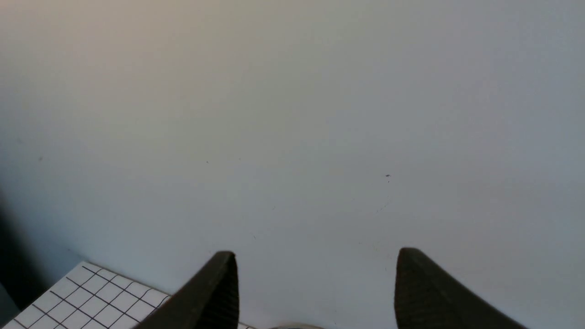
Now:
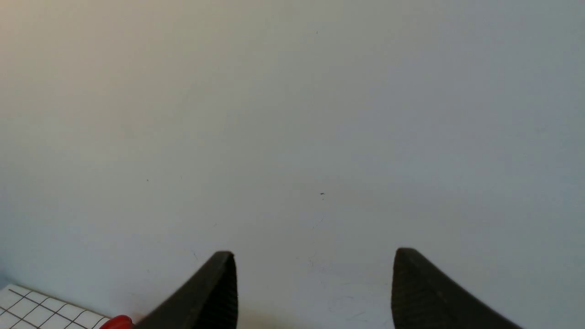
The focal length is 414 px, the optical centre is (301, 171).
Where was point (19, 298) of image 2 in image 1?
[91, 274]
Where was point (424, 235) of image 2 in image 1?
[505, 223]
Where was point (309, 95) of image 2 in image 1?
[374, 69]
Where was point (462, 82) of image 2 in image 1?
[559, 46]
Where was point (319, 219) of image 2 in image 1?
[384, 204]
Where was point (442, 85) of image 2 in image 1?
[533, 51]
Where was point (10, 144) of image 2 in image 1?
[76, 129]
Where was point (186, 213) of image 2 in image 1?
[244, 196]
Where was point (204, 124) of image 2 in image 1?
[260, 105]
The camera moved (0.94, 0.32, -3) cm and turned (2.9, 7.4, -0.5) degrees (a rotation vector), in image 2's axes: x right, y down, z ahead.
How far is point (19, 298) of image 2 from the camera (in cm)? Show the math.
In image 1: (91, 274)
Lens distortion: small
Without the rotation = (91, 274) rotated by (-2.9, -7.4, 0.5) degrees = (14, 304)
Disparity in y = 304 − 298 = 6 px, too small to triangulate
Depth ≈ 91.8 cm
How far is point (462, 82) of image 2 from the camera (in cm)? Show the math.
In image 1: (559, 46)
Lens distortion: small
Without the rotation = (559, 46) rotated by (-2.9, -7.4, 0.5) degrees = (488, 78)
Disparity in x = 488 − 462 = 26 px
Pixels from centre = 488 − 301 = 187 px
Depth = (focal length × move right − pixels from centre × move ahead) / disparity = (414 × 0.94 − 187 × (-3)) / 26 = (389.16 − (-561)) / 26 = 950.16 / 26 = 36.5 cm
